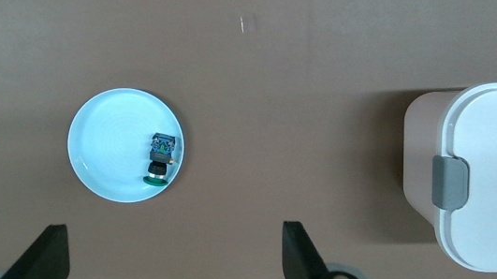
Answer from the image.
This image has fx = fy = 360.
Q1. Is the blue plate small enough across to fit a 0.3 meters opening? Answer in JSON.
A1. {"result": true}

Q2. Which lies at a shorter distance from the camera: the box or the blue plate? Answer in JSON.
A2. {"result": "box"}

